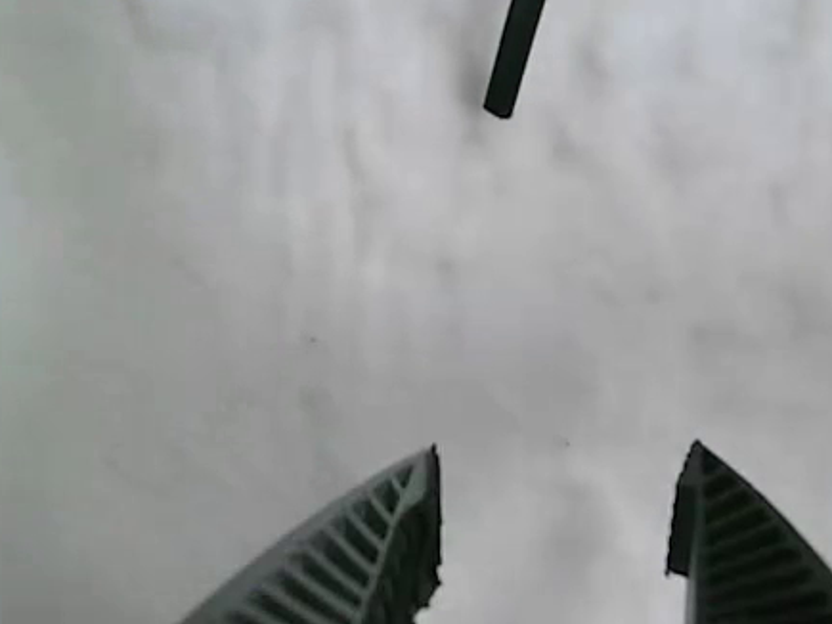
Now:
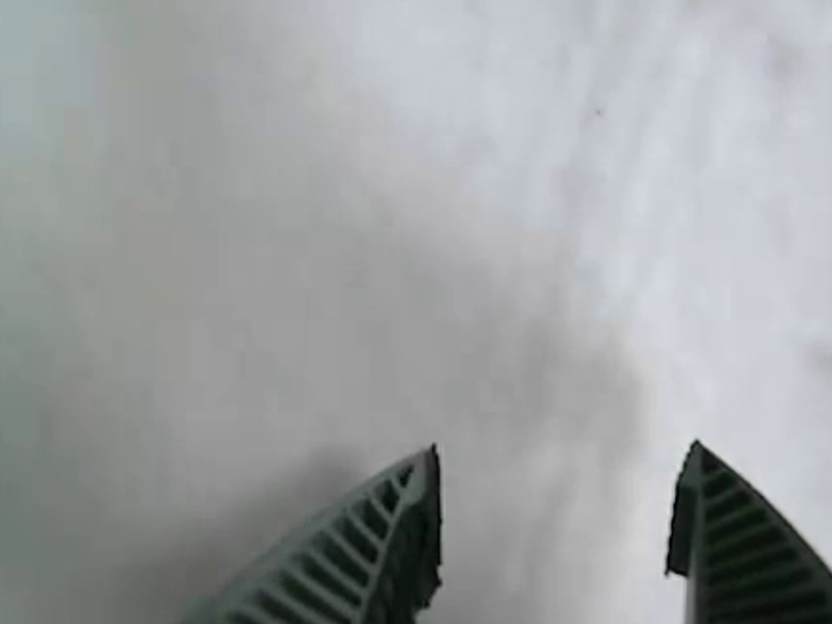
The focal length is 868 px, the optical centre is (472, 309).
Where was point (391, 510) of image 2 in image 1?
on the gripper
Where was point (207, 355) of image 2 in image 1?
[75, 603]
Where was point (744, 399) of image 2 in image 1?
[514, 528]
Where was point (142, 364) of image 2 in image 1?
out of view
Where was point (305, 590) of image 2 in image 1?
on the gripper
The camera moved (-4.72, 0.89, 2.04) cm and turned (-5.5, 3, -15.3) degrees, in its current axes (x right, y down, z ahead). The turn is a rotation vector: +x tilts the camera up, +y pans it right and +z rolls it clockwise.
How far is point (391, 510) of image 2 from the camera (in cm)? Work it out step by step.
Same point in image 1: it moves with the camera, so can't triangulate
Depth by eye: about 11.4 cm
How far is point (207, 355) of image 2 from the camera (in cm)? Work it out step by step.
Same point in image 1: (75, 603)
Lens distortion: small
Without the rotation = (75, 603) rotated by (5.5, -3, 15.3) degrees = (-25, 400)
Disparity in x = -25 - 207 = -232 px
Pixels from centre = -25 - 472 = -497 px
Depth = (focal length * move right - pixels from centre * move ahead) / disparity = (868 * (-4.72) - (-497) * 2.04) / (-232) = (-4096.96 - (-1013.88)) / (-232) = -3083.08 / (-232) = 13.3 cm
